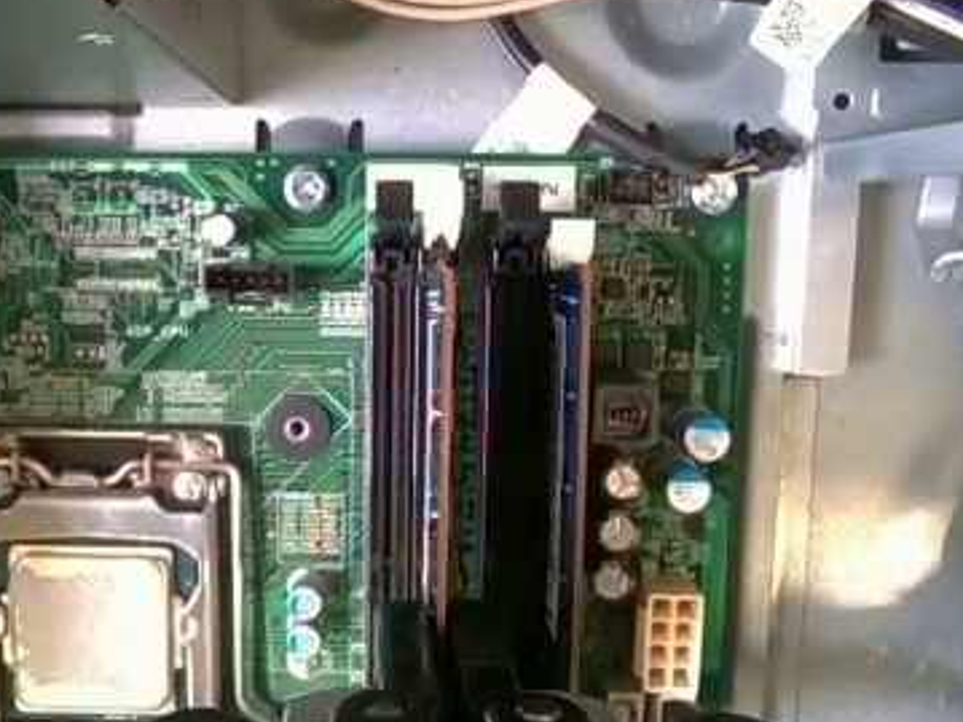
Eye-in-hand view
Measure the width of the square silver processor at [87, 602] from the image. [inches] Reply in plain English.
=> Something like 1.2 inches.
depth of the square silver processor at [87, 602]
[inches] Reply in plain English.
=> I'd say 7.7 inches.
